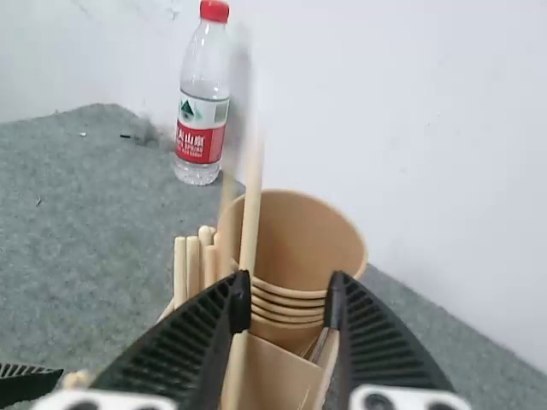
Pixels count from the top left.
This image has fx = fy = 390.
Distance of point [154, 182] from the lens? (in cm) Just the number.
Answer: 52.5
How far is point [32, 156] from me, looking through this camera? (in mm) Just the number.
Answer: 519
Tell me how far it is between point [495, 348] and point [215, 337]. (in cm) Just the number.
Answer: 42.0
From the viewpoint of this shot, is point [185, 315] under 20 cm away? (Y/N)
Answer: Y.
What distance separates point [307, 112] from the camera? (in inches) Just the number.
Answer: 19.3
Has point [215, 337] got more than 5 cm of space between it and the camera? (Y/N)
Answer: Y.
